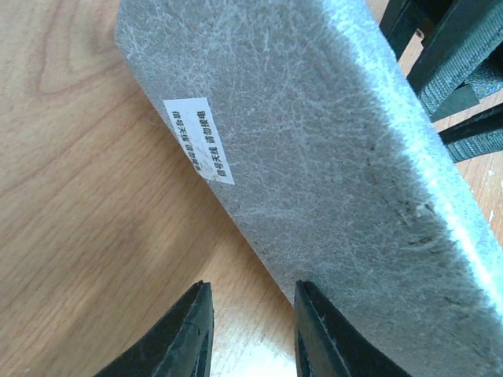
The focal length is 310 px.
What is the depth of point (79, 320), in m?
0.096
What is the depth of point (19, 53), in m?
0.100
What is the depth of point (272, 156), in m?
0.076
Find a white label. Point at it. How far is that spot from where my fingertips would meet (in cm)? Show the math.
Where the fingertips would meet: pixel (253, 301), depth ≈ 9.5 cm
White label: pixel (191, 117), depth ≈ 8.6 cm
Forward = object depth - fingertip depth = 8.6 - 9.5 = -0.9 cm
Right of the fingertips ≈ -1.7 cm
Down from the fingertips ≈ -5.5 cm
Straight-line distance = √(forward² + right² + down²) = √((-0.9)² + (-1.7)² + (-5.5)²) = 5.8 cm
